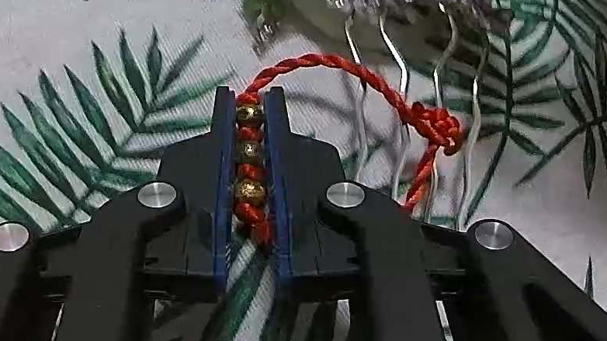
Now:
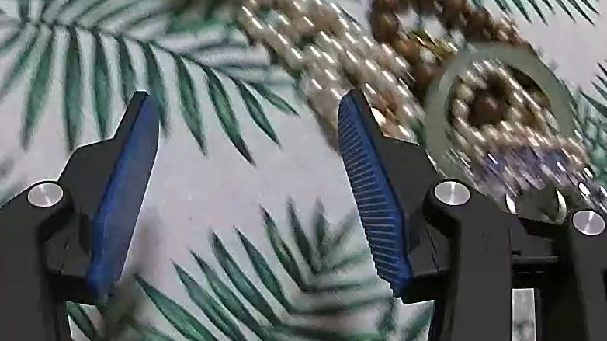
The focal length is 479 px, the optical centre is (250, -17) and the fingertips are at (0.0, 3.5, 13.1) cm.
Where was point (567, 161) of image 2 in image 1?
out of view
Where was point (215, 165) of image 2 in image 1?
[46, 3]
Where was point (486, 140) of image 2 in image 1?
out of view
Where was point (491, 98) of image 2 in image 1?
out of view
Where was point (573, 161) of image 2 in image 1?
out of view
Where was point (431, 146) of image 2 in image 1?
out of view
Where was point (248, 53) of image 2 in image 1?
out of view
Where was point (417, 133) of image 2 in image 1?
out of view
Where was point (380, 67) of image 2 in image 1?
out of view
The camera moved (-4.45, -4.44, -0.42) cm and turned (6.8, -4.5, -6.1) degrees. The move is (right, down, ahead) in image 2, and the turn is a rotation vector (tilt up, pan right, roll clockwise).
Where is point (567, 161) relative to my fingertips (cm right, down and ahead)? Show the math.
Match in image 1: out of view, so can't triangulate
Estimated depth: about 14.5 cm
Right of the camera: about 12.2 cm
Down from the camera: about 6.9 cm
Offset = (right, down, depth) - fingertips = (12.2, 6.9, 14.5) - (0.0, 3.5, 13.1) = (12.2, 3.4, 1.4) cm
Between the fingers? no
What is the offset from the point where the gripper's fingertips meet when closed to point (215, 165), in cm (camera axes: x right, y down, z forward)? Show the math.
Match in image 1: (46, 3)
Lens distortion: noticeable, but triangulation still works here
Corrected for the turn = (46, 3) rotated by (-6.8, 4.5, 6.1) degrees = (83, 39)
Disparity in x = 83 - 215 = -132 px
Pixels from centre = 83 - 250 = -167 px
Depth = (focal length * move right - pixels from centre * move ahead) / disparity = (479 * (-4.45) - (-167) * (-0.42)) / (-132) = (-2131.55 - 70.14) / (-132) = -2201.69 / (-132) = 16.7 cm
Right of the camera: about -1.3 cm
Down from the camera: about 6.7 cm
Offset = (right, down, depth) - fingertips = (-1.3, 6.7, 16.7) - (0.0, 3.5, 13.1) = (-1.3, 3.2, 3.6) cm
Between the fingers? no
